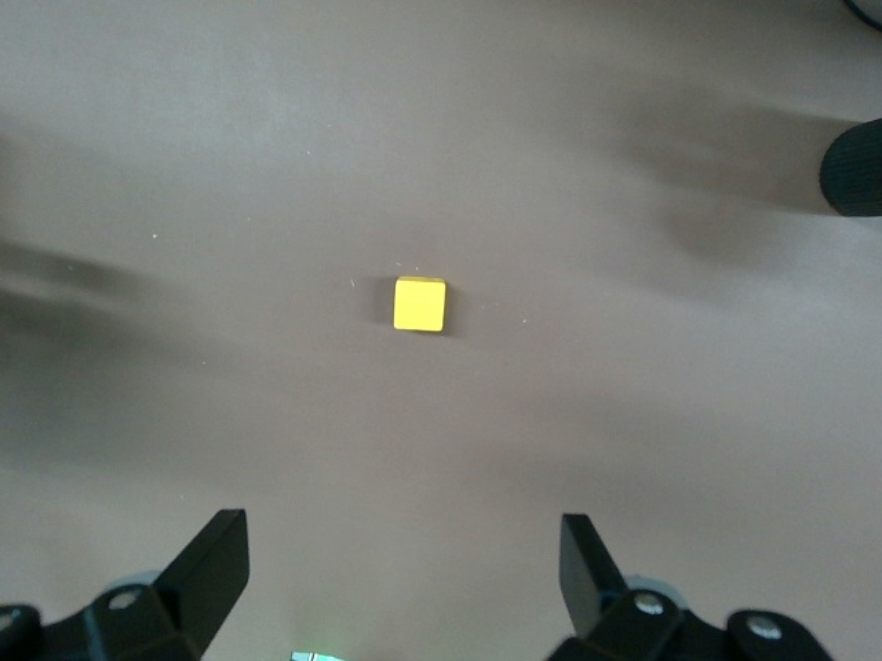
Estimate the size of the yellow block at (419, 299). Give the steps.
Real span ≈ 5.4 cm
Edges: (417, 331), (422, 278)
Apparent span = sqrt((422 - 417)^2 + (331 - 278)^2) = 53 px
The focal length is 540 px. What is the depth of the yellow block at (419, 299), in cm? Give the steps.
Depth = focal length * real span / apparent span = 540 * 5.4 / 53 = 55.0 cm
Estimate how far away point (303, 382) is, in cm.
60.4
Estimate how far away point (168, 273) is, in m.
0.578
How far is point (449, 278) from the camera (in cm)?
58.0
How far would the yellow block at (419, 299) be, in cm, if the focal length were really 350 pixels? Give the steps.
Depth = focal length * real span / apparent span = 350 * 5.4 / 53 = 35.7 cm
